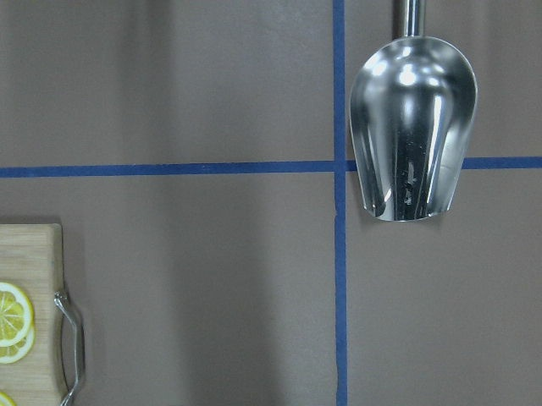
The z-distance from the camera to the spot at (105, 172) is 36.8cm.
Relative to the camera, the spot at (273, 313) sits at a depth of 36.2cm.
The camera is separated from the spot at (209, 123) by 36.0cm.
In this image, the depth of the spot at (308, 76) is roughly 35.2cm.
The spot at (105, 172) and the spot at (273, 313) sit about 20.5cm from each other.
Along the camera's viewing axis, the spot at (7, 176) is 37.5cm out.
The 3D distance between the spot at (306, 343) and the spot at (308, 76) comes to 24.4cm.
